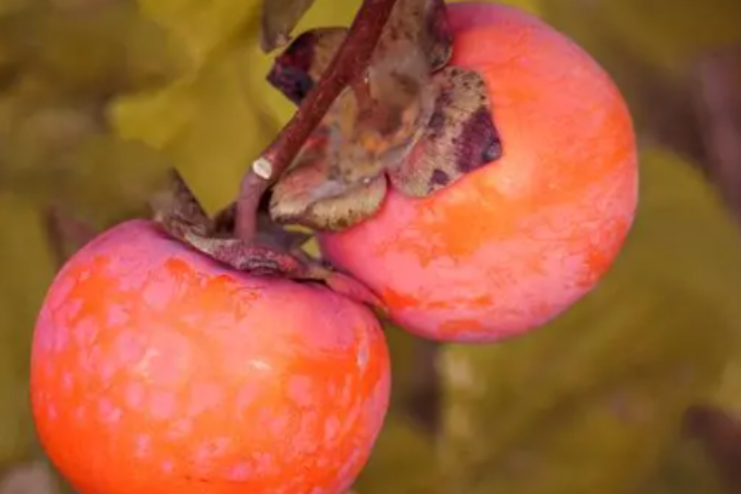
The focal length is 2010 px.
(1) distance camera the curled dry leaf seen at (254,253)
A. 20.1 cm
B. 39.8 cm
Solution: B
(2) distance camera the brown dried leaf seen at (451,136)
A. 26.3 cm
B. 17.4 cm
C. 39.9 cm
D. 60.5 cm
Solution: C
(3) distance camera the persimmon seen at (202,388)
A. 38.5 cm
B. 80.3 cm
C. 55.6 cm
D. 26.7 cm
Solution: A
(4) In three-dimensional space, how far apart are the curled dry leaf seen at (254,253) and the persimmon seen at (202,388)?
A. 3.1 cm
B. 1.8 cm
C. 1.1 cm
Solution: A
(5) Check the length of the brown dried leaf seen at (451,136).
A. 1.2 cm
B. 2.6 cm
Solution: B
